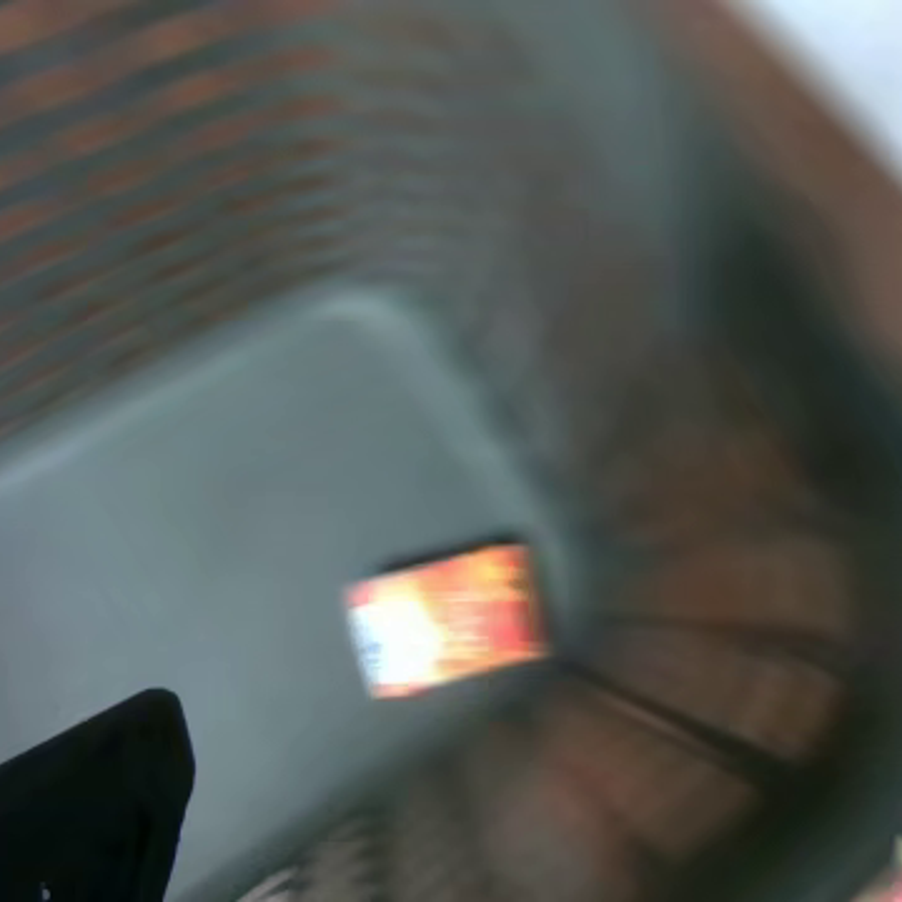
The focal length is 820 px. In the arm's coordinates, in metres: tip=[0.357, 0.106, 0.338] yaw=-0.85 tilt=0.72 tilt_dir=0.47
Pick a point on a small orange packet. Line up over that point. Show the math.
Small orange packet: at (444, 622)
Where the gripper would land: (432, 669)
Offset right in the picture ≈ 0.005 m
Offset up in the picture ≈ 0.022 m
Picture right, in the arm's axes = (cos(yaw), sin(yaw)) = (cos(-0.85), sin(-0.85)) = (0.660, -0.751)
Picture up, in the arm's axes = (-sin(yaw), cos(yaw)) = (0.751, 0.660)
Move = offset right × picture right + offset up × picture up = 0.005 × (0.660, -0.751) + 0.022 × (0.751, 0.660) = (0.020, 0.011) m
Target = tip + move = (0.357, 0.106) + (0.020, 0.011) = (0.377, 0.117) m
Distance to move = √(0.020² + 0.011²) = 0.023 m
Lined up already (within 0.02 m)? 0.023 ≥ 0.02, so no
